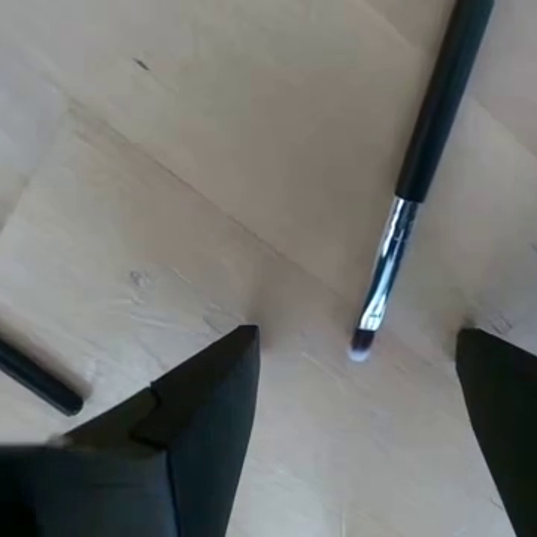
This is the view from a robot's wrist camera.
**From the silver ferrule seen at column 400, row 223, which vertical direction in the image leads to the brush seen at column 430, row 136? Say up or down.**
Up

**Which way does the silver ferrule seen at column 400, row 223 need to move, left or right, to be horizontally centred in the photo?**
Left

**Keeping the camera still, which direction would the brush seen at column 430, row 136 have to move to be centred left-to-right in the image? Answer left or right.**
Left

